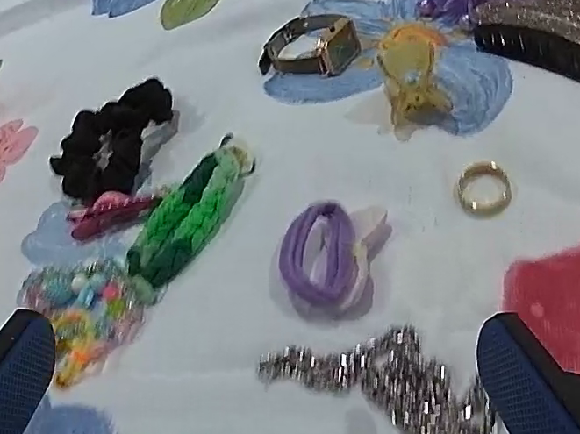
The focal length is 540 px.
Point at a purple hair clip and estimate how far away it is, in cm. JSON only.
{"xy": [323, 259], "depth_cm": 20.7}
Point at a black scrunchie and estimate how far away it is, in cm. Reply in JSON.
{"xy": [99, 160], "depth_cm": 30.0}
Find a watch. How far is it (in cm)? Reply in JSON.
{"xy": [338, 49], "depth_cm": 30.7}
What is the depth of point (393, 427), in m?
0.16
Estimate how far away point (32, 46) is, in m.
0.46
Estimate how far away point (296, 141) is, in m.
0.27
